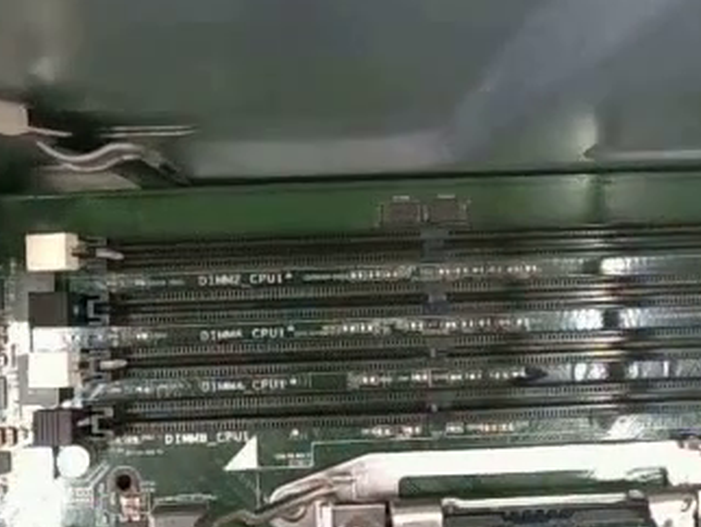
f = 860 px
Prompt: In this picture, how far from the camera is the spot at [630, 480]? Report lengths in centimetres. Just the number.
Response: 17.0

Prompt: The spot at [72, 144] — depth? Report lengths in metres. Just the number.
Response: 0.143

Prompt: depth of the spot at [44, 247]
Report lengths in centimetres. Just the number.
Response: 14.7

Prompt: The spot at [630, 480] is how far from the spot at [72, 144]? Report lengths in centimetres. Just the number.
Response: 12.2

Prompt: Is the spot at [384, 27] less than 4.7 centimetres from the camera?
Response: no

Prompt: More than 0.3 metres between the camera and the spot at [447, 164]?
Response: no

